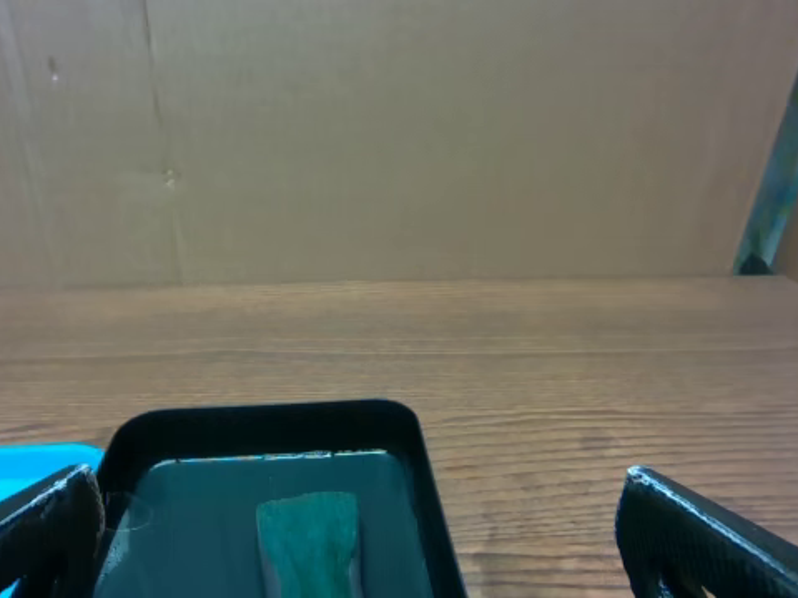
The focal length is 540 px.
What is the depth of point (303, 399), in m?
0.429
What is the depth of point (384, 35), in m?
0.536
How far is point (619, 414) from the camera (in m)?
0.411
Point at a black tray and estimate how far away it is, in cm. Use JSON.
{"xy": [271, 421], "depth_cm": 35.5}
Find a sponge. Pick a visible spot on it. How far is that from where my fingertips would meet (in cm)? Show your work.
Where the fingertips would meet: pixel (354, 494), depth ≈ 9.5 cm
Sponge: pixel (311, 540), depth ≈ 26.9 cm
Forward = object depth - fingertip depth = 26.9 - 9.5 = 17.4 cm
Right of the fingertips ≈ -2.2 cm
Down from the fingertips ≈ 8.7 cm
Total distance = √(forward² + right² + down²) = √(17.4² + (-2.2)² + 8.7²) = 19.6 cm
